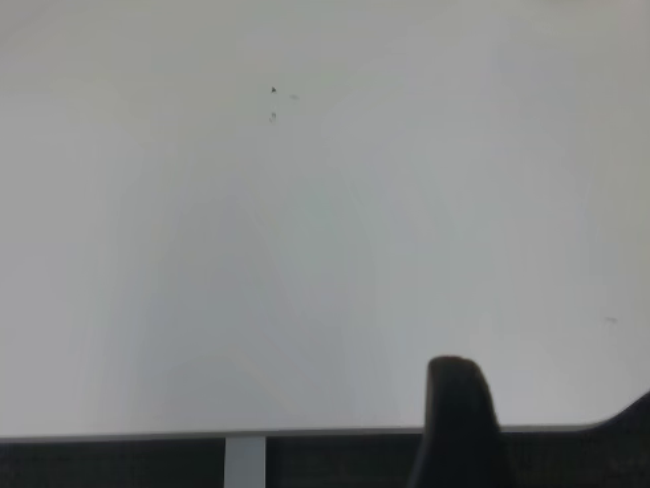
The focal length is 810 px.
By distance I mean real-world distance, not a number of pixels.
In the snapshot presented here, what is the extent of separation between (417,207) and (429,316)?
0.250ft

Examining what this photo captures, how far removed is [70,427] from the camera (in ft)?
1.60

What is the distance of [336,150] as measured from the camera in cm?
55.8

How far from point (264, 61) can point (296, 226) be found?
0.14m

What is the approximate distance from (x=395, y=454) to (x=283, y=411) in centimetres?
100.8

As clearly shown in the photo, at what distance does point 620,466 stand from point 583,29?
1033 millimetres

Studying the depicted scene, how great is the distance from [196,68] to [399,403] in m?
0.28

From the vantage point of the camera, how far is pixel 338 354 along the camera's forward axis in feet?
1.64

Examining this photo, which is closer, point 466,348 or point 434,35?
point 466,348

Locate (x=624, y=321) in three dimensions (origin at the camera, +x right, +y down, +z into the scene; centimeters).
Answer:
(18.4, 4.8, 50.3)

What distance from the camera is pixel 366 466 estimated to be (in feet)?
4.72

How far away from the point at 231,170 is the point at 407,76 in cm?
14.5

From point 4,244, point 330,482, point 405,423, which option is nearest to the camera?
point 405,423

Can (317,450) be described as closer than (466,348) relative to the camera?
No

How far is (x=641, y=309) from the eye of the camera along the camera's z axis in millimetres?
506

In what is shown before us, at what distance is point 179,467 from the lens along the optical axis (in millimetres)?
1442

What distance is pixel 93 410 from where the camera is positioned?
19.31 inches

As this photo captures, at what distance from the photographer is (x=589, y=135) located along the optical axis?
1.830ft

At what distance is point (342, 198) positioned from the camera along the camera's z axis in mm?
542

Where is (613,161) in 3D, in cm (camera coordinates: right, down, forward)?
(19.4, -5.6, 54.9)

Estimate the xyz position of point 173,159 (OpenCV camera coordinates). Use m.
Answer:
(-0.104, -0.058, 0.558)

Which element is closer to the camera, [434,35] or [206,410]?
[206,410]

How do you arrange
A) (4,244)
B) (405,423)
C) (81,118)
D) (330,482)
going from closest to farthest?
(405,423)
(4,244)
(81,118)
(330,482)
